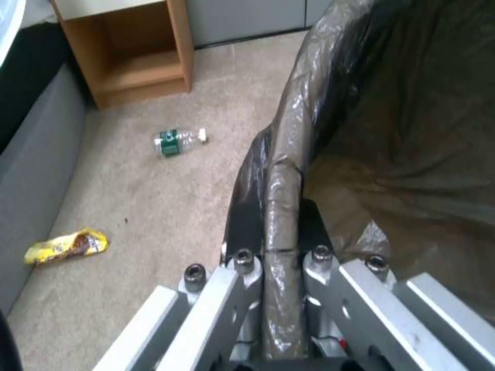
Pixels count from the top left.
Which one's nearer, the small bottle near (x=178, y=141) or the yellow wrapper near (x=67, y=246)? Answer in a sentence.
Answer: In the depth comparison of the small bottle near (x=178, y=141) and the yellow wrapper near (x=67, y=246), the closer one is the yellow wrapper.
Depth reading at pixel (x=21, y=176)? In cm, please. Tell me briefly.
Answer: The distance from the camera to pixel (x=21, y=176) is 58.8 centimeters.
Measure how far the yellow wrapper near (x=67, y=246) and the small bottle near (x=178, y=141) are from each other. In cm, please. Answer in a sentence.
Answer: The straight-line distance between the yellow wrapper near (x=67, y=246) and the small bottle near (x=178, y=141) is 39.0 centimeters.
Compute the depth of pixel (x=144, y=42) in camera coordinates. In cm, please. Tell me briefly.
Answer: The range from the camera to pixel (x=144, y=42) is 124.5 centimeters.
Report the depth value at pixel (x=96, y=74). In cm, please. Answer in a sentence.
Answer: Relative to the camera, pixel (x=96, y=74) sits at a depth of 105.6 centimeters.
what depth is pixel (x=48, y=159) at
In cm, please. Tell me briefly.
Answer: Pixel (x=48, y=159) sits 67.1 centimeters from the camera.
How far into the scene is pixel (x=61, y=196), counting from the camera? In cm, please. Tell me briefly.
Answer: Pixel (x=61, y=196) is at a depth of 70.8 centimeters.
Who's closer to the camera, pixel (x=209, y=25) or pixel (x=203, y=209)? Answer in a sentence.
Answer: The nearer to the camera, of pixel (x=209, y=25) and pixel (x=203, y=209), is pixel (x=203, y=209).
